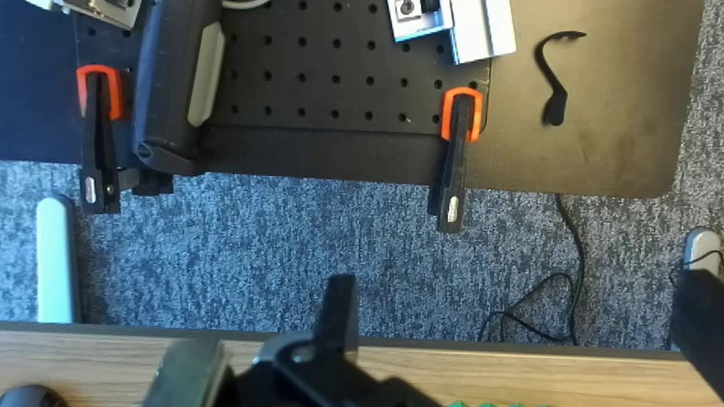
<question>Need the farther of the spot at pixel [3, 193] and the spot at pixel [673, 147] from the camera.</question>
<answer>The spot at pixel [3, 193].</answer>
<question>Which one's further back, the spot at pixel [672, 34] or the spot at pixel [583, 295]?</question>
<answer>The spot at pixel [583, 295].</answer>
<question>In terms of distance to the camera, which is greater: the spot at pixel [73, 350] or the spot at pixel [480, 193]?</question>
<answer>The spot at pixel [480, 193].</answer>
<question>Say the depth of the spot at pixel [9, 356].</question>
<answer>51.7 cm.</answer>
